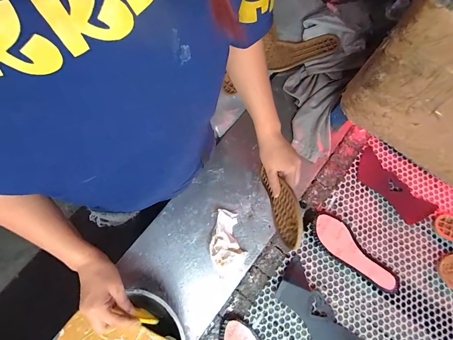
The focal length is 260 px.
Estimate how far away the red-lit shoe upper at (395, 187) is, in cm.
63.9
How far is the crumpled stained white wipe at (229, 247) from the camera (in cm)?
56.7
